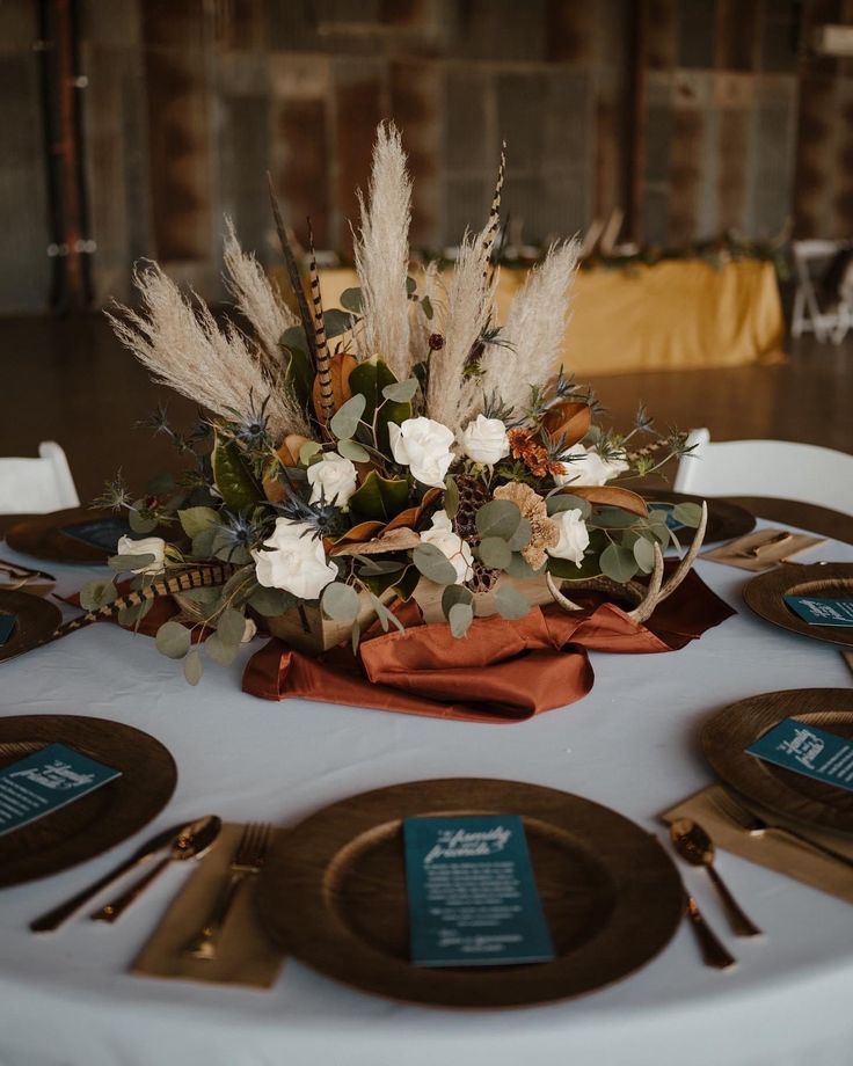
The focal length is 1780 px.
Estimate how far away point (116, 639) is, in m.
1.946
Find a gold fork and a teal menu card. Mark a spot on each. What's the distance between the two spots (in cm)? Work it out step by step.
Gold fork: pixel (228, 893), depth ≈ 136.9 cm
Teal menu card: pixel (473, 892), depth ≈ 136.1 cm
Gap across the image ≈ 18.8 cm
Depth gap = 136.9 - 136.1 = 0.8 cm
Distance = sqrt(gap across the image^2 + depth gap^2) = sqrt(18.8^2 + 0.8^2) = 18.8 cm
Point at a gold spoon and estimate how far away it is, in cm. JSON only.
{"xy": [705, 856], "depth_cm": 141.7}
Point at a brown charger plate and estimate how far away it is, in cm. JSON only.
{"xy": [369, 893], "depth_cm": 136.7}
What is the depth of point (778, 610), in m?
1.966
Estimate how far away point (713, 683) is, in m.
1.791
